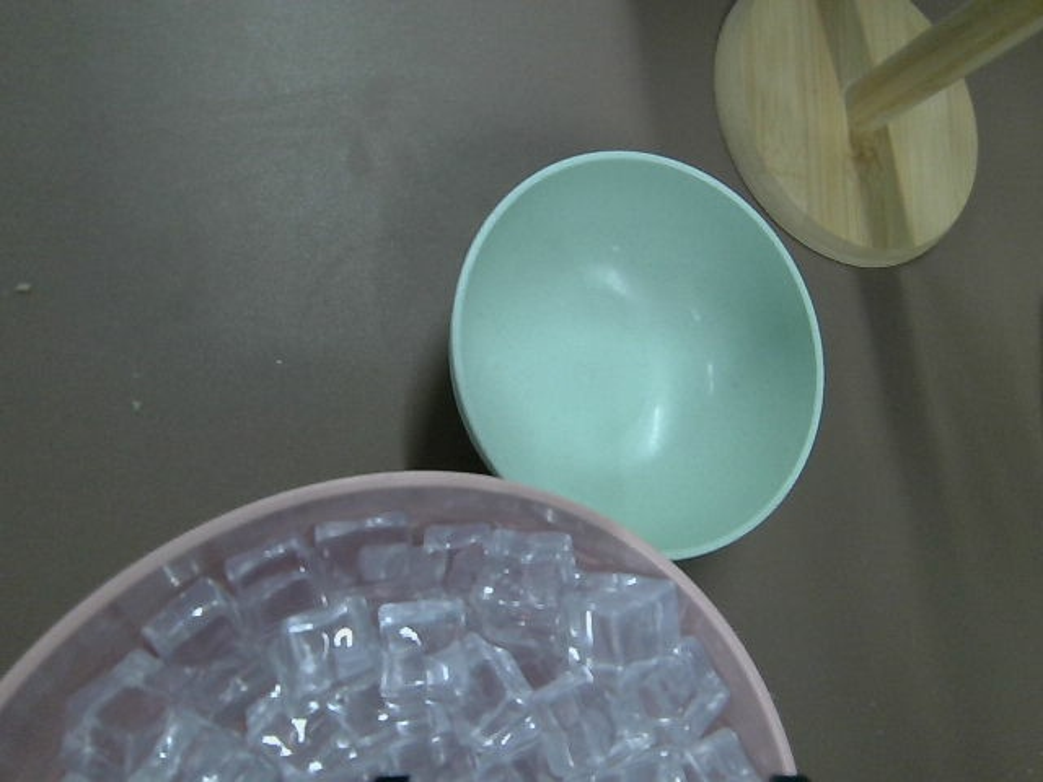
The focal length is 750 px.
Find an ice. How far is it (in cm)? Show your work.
Location: (675, 688)
Edges: (655, 658), (700, 735)
Span in pixels = √((700 − 655)² + (735 − 658)²) = 89 px
True span ≈ 2.5 cm
Distance = focal length × true span ÷ span in pixels = 750 × 2.5 ÷ 89 = 21.1 cm
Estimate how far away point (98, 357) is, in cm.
24.2
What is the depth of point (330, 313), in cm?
26.9
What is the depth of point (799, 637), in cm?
31.4
